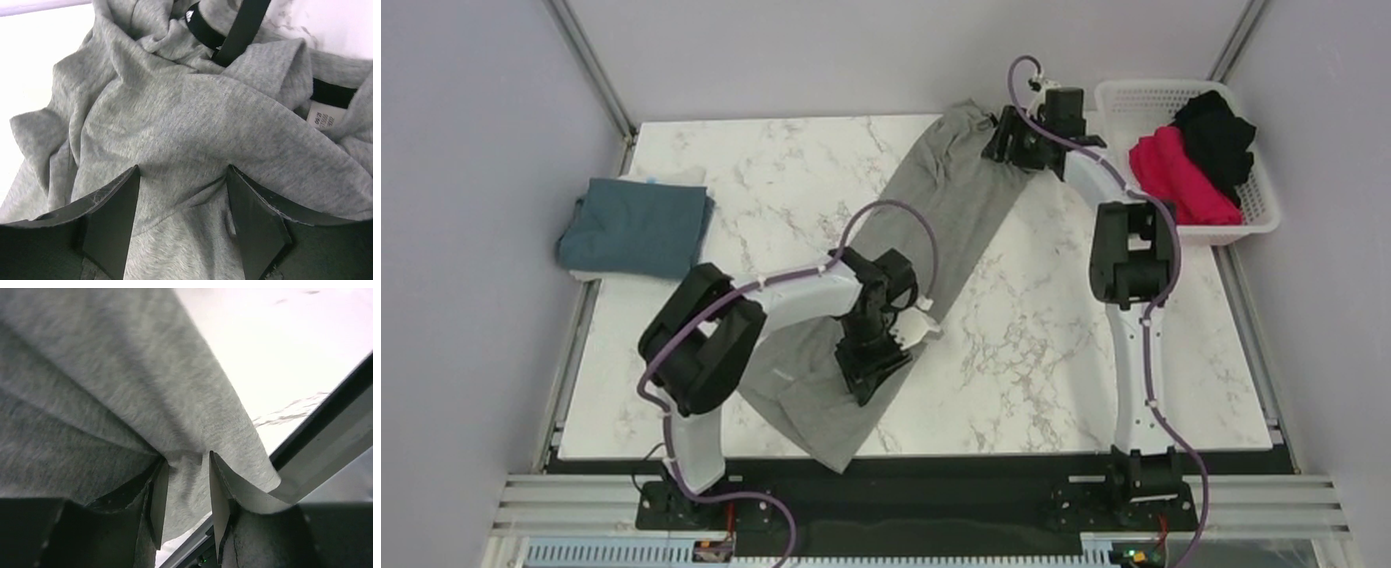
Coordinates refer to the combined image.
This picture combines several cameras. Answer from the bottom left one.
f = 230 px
the cloth at pixel <116, 375> side-to-side offset (cm; positive means left): +3
measured depth of the cloth at pixel <116, 375> (cm): 10
